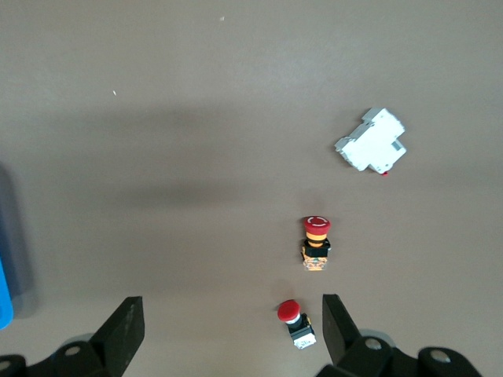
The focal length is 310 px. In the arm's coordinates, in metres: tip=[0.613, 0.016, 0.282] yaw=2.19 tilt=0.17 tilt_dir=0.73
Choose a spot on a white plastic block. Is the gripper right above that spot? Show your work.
White plastic block: pixel (372, 147)
Going straight down, the gripper lands at: (239, 175)
Offset right in the image ≈ 0.177 m
Offset up in the image ≈ 0.043 m
Image right, in the arm's axes = (cos(yaw), sin(yaw)) = (cos(2.19), sin(2.19)) = (-0.580, 0.814)
Image up, in the arm's axes = (-sin(yaw), cos(yaw)) = (-0.814, -0.580)
Move = offset right · image right + offset up · image up = 0.177 · (-0.580, 0.814) + 0.043 · (-0.814, -0.580) = (-0.138, 0.119) m
New position = tip + move = (0.613, 0.016) + (-0.138, 0.119) = (0.475, 0.135) m
Length of the move = √((-0.138)² + 0.119²) = 0.182 m
Lined up (within 0.02 m)? 0.182 ≥ 0.02, so no
